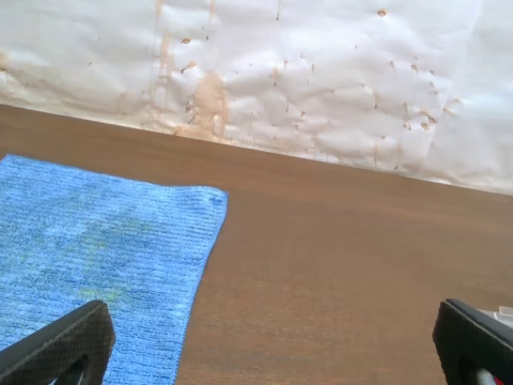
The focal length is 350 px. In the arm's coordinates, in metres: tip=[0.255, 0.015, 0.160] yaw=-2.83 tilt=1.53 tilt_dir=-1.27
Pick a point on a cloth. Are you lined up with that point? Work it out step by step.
Cloth: at (60, 246)
Going straight down, the gripper lands: below the image
Error right in the image ≈ -0.185 m
Error up in the image ≈ 0.189 m
Image right, in the arm's axes = (cos(yaw), sin(yaw)) = (cos(-2.83), sin(-2.83)) = (-0.952, -0.307)
Image up, in the arm's axes = (-sin(yaw), cos(yaw)) = (0.307, -0.952)
Move = error right * image right + error up * image up = -0.185 * (-0.952, -0.307) + 0.189 * (0.307, -0.952) = (0.234, -0.123) m
Goal = tip + move = (0.255, 0.015) + (0.234, -0.123) = (0.489, -0.108) m
Length of the move = sqrt(0.234^2 + (-0.123)^2) = 0.264 m
Lined up (within 0.02 m)? 0.264 >= 0.02, so no
